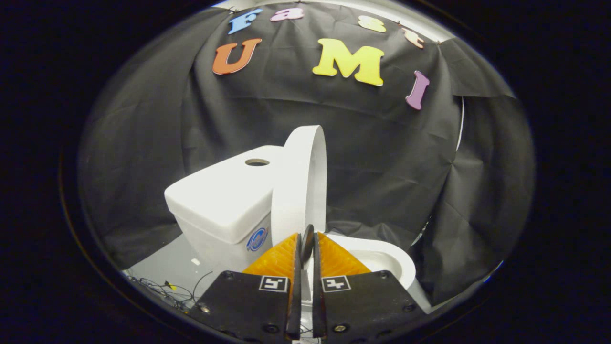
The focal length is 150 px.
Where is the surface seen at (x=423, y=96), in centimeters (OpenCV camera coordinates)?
(71.6, -56.6, 63.2)

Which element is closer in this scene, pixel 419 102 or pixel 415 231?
pixel 419 102

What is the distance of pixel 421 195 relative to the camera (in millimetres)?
883

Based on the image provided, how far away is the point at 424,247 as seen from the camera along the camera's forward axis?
827 millimetres

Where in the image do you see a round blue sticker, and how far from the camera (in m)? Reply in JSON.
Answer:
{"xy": [257, 239], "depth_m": 0.163}

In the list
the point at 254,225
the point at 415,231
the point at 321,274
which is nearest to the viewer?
the point at 321,274

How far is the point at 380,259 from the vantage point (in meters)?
0.459

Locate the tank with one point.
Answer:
[224,200]

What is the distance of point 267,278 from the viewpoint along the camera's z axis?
0.205ft

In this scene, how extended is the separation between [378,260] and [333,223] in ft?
2.220

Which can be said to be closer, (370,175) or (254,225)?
(254,225)

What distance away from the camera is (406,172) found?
0.880 m

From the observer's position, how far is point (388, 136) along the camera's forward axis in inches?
32.06

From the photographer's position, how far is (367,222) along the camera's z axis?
1097 mm

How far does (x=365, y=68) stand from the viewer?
2.000 ft

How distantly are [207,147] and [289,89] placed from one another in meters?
0.718

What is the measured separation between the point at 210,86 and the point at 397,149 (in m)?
1.333

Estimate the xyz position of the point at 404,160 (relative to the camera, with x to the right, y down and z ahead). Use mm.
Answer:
(609, -105, 856)

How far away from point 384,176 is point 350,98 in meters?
0.604
